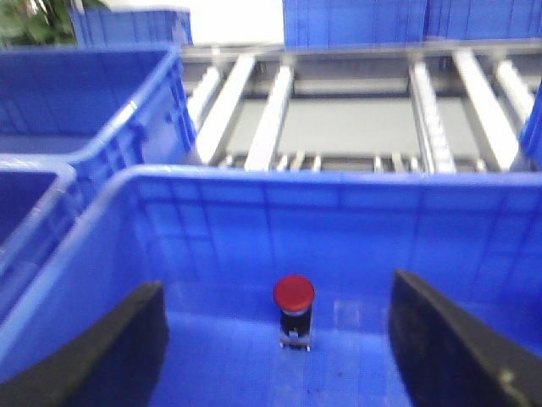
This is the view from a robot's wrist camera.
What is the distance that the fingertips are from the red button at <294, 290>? about 26.0 cm
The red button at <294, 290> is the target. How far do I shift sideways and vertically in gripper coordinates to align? 2.0 cm right, then 14.0 cm down
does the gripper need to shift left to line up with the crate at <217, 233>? yes
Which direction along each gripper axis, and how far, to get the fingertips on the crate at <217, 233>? 5.4 cm left, then 11.3 cm down, then 28.0 cm forward
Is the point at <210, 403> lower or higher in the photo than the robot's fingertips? lower
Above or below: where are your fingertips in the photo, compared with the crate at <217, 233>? below
